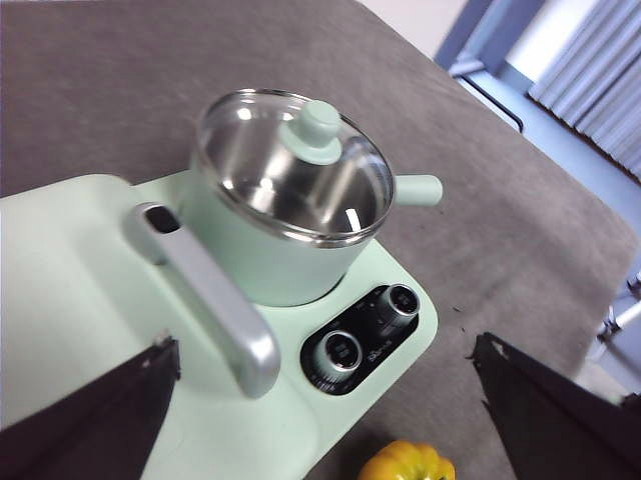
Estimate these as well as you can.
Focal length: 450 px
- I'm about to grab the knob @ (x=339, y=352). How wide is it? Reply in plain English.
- A gripper closing on the knob @ (x=339, y=352) needs an opening of about 3.7 centimeters.
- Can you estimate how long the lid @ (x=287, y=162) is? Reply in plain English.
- In the real world, the longest dimension of the lid @ (x=287, y=162) is about 15.3 centimeters.
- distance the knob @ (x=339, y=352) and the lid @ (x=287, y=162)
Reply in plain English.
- The knob @ (x=339, y=352) and the lid @ (x=287, y=162) are 14.5 centimeters apart.
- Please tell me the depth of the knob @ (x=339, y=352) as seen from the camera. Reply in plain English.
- From the lens, the knob @ (x=339, y=352) is about 33.3 centimeters away.
